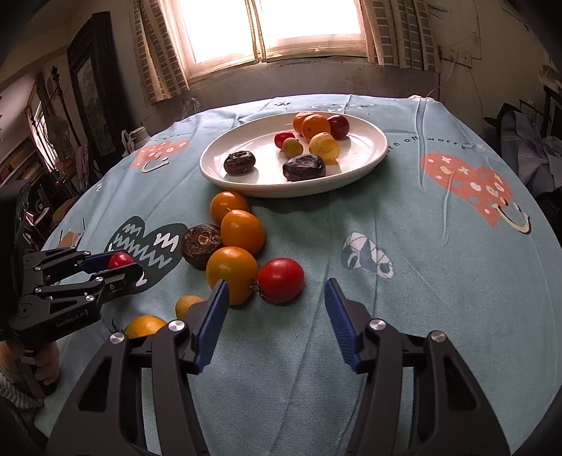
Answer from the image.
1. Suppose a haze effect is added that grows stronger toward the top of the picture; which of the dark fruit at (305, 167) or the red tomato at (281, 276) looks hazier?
The dark fruit.
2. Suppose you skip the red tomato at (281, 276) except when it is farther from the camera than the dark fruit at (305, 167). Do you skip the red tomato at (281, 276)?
Yes.
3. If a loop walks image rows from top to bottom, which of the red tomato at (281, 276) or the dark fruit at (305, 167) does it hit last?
The red tomato.
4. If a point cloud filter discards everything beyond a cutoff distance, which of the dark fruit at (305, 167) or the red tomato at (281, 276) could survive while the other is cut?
The red tomato.
